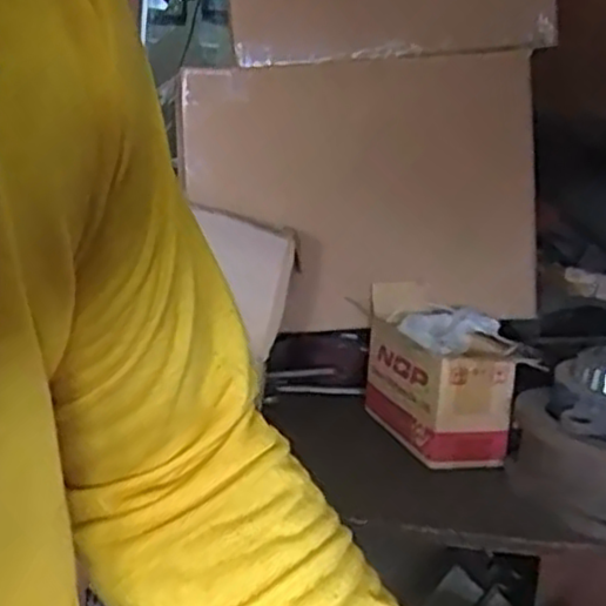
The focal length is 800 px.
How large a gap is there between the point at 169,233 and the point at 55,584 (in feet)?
0.40

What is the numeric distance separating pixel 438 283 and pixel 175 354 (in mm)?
1133

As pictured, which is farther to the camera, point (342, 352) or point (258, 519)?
point (342, 352)

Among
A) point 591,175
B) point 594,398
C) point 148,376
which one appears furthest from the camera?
point 591,175

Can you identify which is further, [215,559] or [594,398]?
[594,398]

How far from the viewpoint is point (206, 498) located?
333mm

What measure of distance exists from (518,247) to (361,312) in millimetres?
277

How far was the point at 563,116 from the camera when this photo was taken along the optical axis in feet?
4.46

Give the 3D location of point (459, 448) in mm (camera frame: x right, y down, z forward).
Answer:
(195, 181, 1101)

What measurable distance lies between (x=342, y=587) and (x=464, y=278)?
1.09m

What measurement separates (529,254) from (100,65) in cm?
114.5

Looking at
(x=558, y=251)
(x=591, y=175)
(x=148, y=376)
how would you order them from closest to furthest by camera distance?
(x=148, y=376) < (x=591, y=175) < (x=558, y=251)

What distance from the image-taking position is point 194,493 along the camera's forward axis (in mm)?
333

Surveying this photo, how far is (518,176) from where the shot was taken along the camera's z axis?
50.31 inches

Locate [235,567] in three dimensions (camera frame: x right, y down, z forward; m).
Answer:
(-0.028, 0.102, 0.325)

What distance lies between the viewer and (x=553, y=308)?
1.69m

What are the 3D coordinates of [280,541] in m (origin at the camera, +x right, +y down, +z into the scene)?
(-0.010, 0.093, 0.330)

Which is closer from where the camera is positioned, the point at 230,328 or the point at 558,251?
the point at 230,328

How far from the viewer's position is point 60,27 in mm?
221

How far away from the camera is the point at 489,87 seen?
1.26 metres

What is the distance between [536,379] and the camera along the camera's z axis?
1.10 m

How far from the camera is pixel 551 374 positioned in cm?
109.9

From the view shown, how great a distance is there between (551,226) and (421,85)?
54.0 cm
